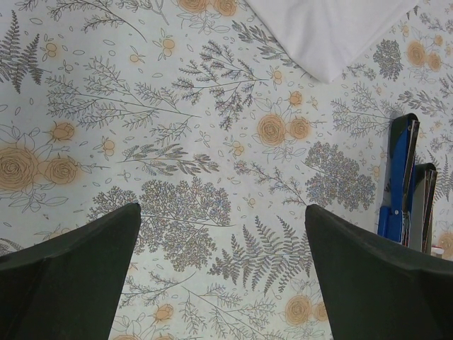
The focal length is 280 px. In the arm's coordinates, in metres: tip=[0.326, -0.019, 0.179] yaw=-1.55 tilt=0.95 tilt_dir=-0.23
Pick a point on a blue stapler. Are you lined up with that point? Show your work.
Blue stapler: at (413, 182)
Spot straight below the gripper: (174, 194)
Error right in the image ≈ 0.333 m
Error up in the image ≈ 0.013 m
Image right, in the arm's axes = (cos(yaw), sin(yaw)) = (cos(-1.55), sin(-1.55)) = (0.021, -1.000)
Image up, in the arm's axes = (-sin(yaw), cos(yaw)) = (1.000, 0.021)
Move = error right × image right + error up × image up = 0.333 × (0.021, -1.000) + 0.013 × (1.000, 0.021) = (0.020, -0.333) m
Goal = tip + move = (0.326, -0.019) + (0.020, -0.333) = (0.346, -0.352) m
Length of the move = √(0.020² + (-0.333)²) = 0.334 m
Lined up (within 0.02 m)? 0.334 ≥ 0.02, so no
